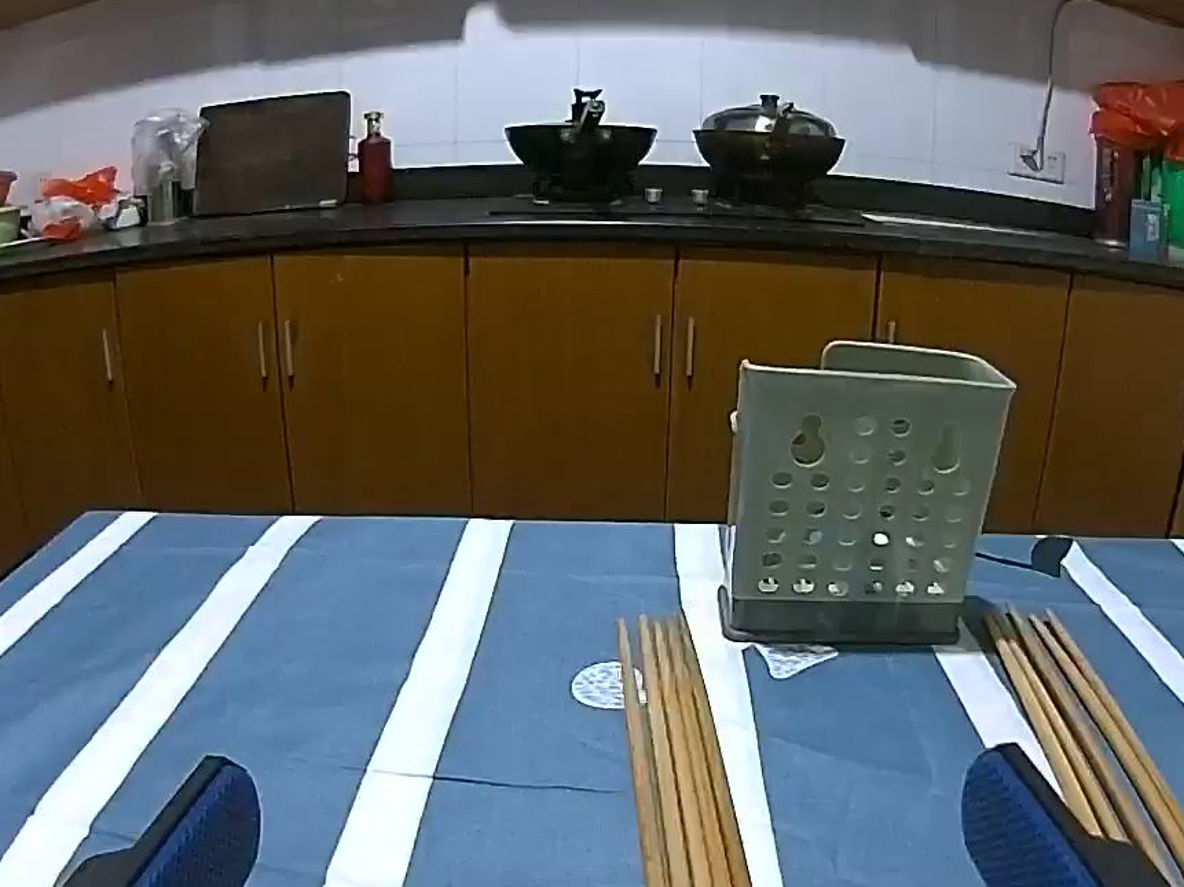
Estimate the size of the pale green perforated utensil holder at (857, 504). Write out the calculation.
Actual size ≈ 15.7 cm
Opposite edges: (854, 643), (878, 343)
Apparent size = √((878 − 854)² + (643 − 343)²) = 301 px
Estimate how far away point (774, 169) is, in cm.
159.6
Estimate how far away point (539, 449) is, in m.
1.609
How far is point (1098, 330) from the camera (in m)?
1.494
